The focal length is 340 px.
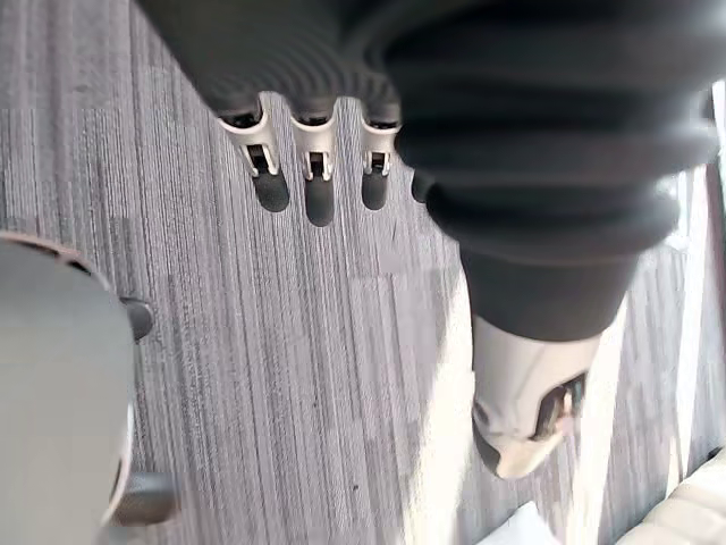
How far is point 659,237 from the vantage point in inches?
2.37

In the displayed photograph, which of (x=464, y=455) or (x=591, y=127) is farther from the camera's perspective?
(x=464, y=455)

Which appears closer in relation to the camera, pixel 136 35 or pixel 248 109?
pixel 248 109

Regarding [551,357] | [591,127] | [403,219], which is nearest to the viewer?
[591,127]

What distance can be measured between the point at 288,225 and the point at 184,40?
603mm

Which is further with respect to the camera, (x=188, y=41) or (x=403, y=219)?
(x=403, y=219)

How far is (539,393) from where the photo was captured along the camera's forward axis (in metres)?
0.081

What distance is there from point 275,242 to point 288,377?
257mm

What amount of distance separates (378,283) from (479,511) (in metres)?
0.651

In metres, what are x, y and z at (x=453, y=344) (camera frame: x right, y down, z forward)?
(0.205, 0.158, 0.857)

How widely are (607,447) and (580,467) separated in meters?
0.150

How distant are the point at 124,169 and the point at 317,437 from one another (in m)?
0.570

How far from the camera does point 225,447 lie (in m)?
0.588

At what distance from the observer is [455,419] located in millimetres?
849

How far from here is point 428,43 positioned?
56 millimetres

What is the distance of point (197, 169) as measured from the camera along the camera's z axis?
581 millimetres

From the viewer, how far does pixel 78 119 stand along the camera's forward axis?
1.654ft

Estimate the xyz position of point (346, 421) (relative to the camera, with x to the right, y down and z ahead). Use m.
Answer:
(-0.051, 0.289, 0.706)

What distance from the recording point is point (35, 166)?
47.7 cm

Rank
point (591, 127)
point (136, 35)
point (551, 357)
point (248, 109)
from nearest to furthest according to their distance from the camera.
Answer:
1. point (591, 127)
2. point (551, 357)
3. point (248, 109)
4. point (136, 35)

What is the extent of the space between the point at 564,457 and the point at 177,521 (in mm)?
1003

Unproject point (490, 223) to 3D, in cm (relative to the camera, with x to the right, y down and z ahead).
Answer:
(2.3, -1.1, 6.5)

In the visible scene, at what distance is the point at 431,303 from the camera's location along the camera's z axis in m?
0.830
